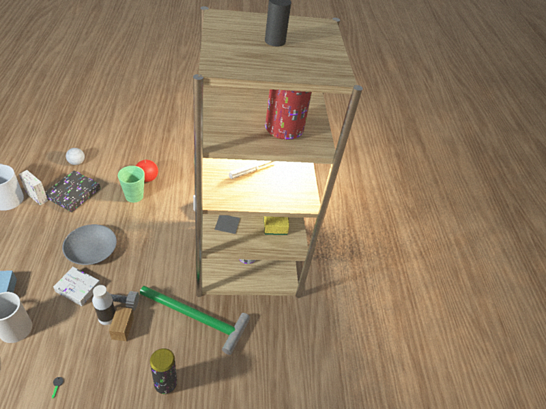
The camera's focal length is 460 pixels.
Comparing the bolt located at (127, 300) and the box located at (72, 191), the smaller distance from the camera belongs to the bolt.
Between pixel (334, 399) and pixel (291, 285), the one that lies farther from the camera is pixel (291, 285).
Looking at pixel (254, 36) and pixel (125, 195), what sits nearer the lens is pixel (254, 36).
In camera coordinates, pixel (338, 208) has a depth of 155 centimeters.
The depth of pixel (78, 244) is 133 centimeters.
